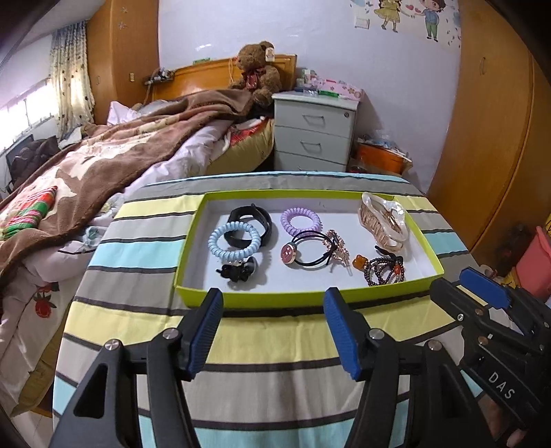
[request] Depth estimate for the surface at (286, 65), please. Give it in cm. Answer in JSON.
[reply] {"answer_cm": 101.5}
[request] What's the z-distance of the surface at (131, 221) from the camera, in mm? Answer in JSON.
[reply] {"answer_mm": 280}
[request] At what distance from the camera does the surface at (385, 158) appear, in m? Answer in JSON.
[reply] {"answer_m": 1.034}
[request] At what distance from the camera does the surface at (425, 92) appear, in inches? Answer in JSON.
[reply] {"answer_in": 32.3}
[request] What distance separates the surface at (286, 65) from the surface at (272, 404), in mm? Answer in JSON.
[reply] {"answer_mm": 1510}
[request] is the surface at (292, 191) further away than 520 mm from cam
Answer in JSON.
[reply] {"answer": false}
